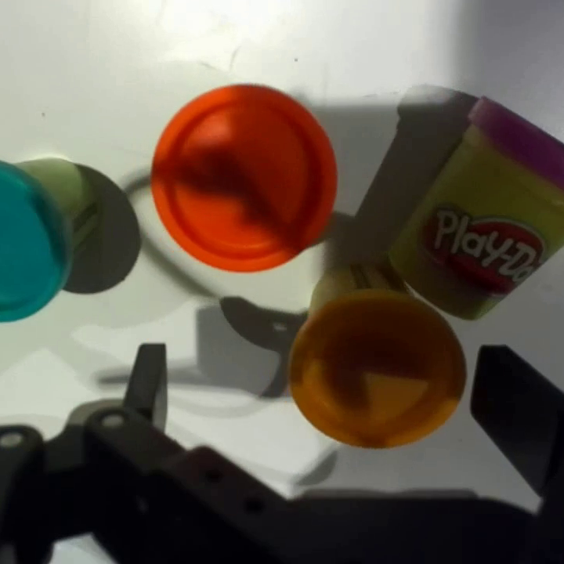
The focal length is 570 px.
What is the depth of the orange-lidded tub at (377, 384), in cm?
17.5
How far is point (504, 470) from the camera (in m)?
0.237
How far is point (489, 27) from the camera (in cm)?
18.1
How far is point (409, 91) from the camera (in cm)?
19.1
